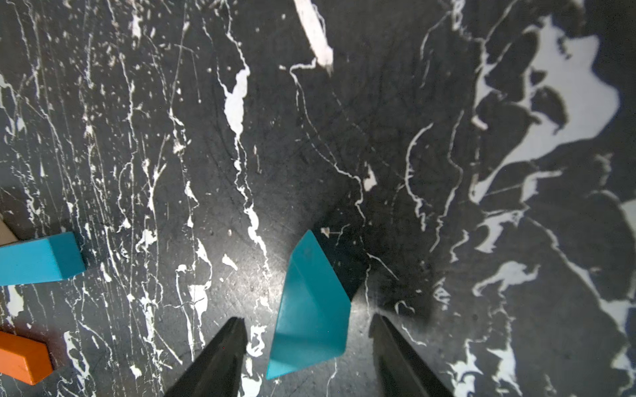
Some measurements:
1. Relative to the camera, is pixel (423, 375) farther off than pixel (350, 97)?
no
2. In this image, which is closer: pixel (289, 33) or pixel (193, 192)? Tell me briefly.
That would be pixel (289, 33).
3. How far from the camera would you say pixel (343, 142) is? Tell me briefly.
Approximately 9.9 centimeters.
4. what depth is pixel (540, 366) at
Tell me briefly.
The depth is 9.2 centimeters.
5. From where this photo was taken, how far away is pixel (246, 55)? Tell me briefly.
Looks like 10.4 centimeters.
